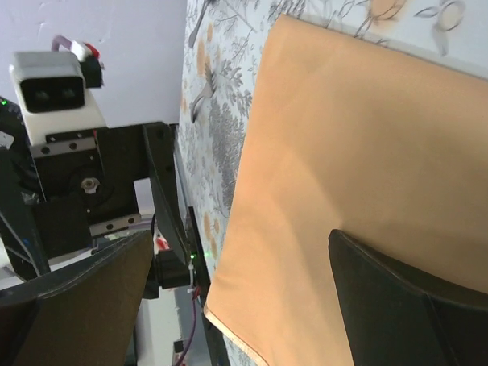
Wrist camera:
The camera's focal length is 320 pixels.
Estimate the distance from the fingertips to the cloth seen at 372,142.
I'd put it at 2.8 in.
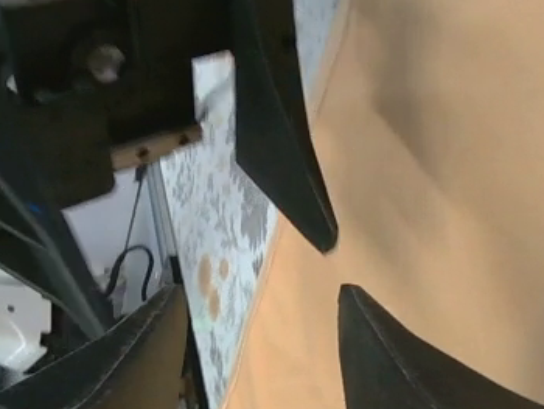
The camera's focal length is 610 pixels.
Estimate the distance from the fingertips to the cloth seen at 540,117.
I'd put it at 5.2 in.
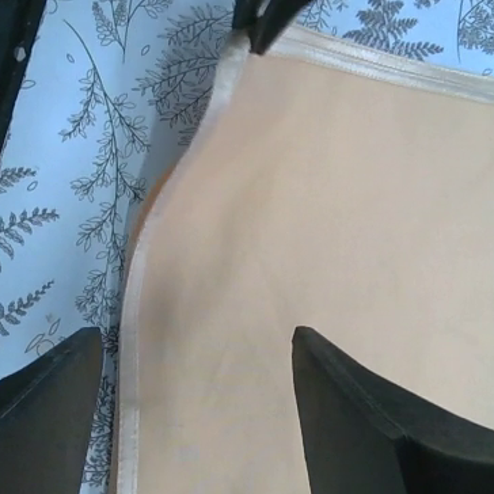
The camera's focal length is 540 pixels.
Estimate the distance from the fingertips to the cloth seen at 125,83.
I'd put it at 5.4 in.
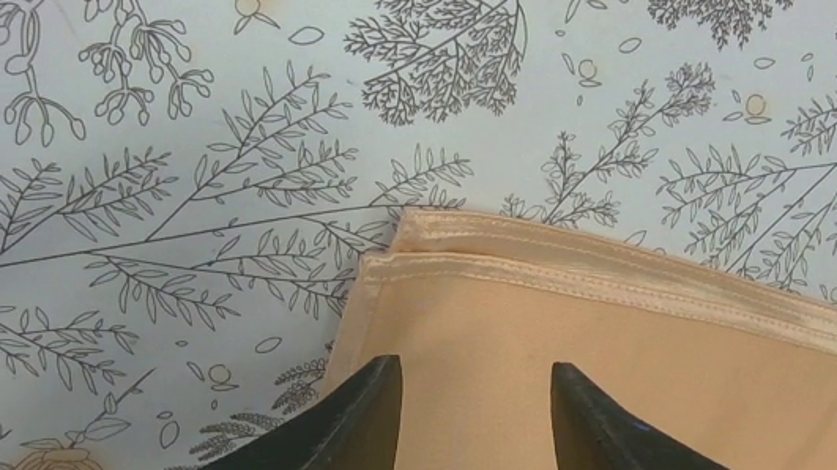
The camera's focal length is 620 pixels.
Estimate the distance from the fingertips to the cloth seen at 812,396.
I'd put it at 6.6 in.
